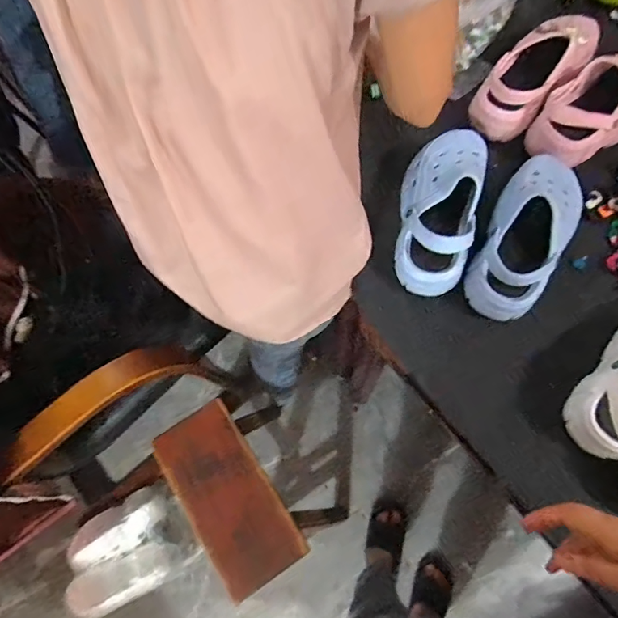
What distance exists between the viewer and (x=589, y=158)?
0.71m

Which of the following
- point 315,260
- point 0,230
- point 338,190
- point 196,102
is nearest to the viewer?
point 196,102

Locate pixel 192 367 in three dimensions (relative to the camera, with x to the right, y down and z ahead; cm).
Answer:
(-25.7, 13.1, 101.7)

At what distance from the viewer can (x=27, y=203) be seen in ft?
3.68

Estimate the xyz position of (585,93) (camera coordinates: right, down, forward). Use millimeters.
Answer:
(421, -327, 713)

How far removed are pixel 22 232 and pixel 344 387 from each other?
3.047 ft

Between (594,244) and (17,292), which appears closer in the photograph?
(594,244)

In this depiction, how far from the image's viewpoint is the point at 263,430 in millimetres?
1343

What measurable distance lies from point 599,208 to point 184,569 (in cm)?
124.3

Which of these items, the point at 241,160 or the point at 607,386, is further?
the point at 607,386

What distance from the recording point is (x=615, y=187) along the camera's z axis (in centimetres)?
72.6

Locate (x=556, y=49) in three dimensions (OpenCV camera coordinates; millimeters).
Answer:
(376, -393, 715)

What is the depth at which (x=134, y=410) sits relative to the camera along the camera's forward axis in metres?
1.03

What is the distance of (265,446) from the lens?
4.410 feet

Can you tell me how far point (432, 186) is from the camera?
2.191ft

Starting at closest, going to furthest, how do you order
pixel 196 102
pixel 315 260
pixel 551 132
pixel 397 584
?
pixel 196 102 < pixel 315 260 < pixel 551 132 < pixel 397 584

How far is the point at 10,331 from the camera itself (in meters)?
1.04

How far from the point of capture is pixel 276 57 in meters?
0.33

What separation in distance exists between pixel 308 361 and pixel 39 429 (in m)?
0.72

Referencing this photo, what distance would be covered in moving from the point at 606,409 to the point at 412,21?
0.48m

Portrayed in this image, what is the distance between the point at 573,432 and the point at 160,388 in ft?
2.67

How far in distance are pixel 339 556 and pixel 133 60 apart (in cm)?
126.7

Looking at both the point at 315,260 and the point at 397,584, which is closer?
the point at 315,260
